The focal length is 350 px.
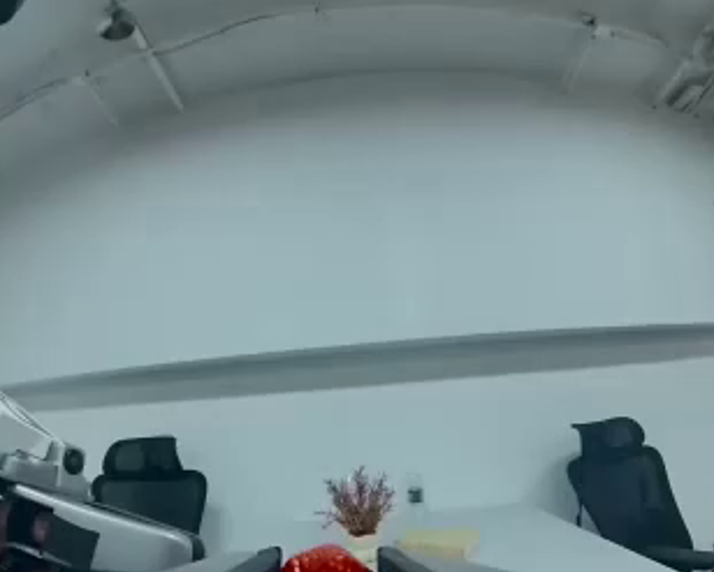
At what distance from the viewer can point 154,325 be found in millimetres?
1443

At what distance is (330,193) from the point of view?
1.676 meters

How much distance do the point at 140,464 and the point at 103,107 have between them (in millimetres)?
2049

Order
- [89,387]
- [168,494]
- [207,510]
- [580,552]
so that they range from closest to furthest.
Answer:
[580,552] < [168,494] < [207,510] < [89,387]

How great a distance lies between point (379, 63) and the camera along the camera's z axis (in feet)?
6.514

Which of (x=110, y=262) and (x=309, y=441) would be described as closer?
(x=309, y=441)

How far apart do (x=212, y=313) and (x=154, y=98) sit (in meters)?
1.452

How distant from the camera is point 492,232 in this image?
158.7 cm

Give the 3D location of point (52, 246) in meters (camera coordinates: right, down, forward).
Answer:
(-1.720, -0.333, 1.661)

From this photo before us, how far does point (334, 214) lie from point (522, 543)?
1470 millimetres

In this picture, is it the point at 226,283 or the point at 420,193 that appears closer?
the point at 226,283

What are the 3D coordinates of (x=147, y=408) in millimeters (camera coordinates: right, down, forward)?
(-1007, 541, 1427)

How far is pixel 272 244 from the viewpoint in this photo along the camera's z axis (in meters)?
1.576

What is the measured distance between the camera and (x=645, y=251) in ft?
5.157

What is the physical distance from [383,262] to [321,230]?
317mm

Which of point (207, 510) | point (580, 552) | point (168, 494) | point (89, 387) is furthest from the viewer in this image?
point (89, 387)

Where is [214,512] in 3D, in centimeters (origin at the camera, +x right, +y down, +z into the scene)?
(-63.4, 97.0, 123.5)

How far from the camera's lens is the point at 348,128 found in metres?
1.840

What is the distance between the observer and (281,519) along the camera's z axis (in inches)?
48.34

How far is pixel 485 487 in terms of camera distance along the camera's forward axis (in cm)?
127.9

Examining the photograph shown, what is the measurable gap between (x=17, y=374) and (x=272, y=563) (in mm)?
2242

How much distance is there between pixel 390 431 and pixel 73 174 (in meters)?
2.385

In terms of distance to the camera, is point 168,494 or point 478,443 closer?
point 168,494
